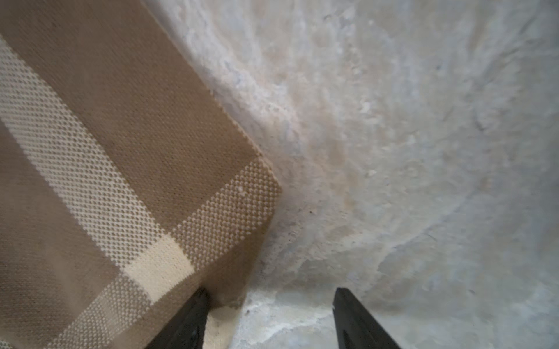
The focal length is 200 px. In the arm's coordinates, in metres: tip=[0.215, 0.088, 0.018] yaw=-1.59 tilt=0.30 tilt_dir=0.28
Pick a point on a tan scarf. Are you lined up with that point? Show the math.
Tan scarf: pixel (90, 135)
Where the gripper would land: (276, 277)
Offset right in the image ≈ -0.081 m
Offset up in the image ≈ 0.068 m
Image right, in the arm's axes = (cos(yaw), sin(yaw)) = (cos(-1.59), sin(-1.59)) = (-0.019, -1.000)
Image up, in the arm's axes = (-sin(yaw), cos(yaw)) = (1.000, -0.019)
Move = offset right × image right + offset up × image up = -0.081 × (-0.019, -1.000) + 0.068 × (1.000, -0.019) = (0.070, 0.080) m
New position = tip + move = (0.215, 0.088) + (0.070, 0.080) = (0.285, 0.168) m
Length of the move = √(0.070² + 0.080²) = 0.106 m
Lined up (within 0.02 m)? 0.106 ≥ 0.02, so no
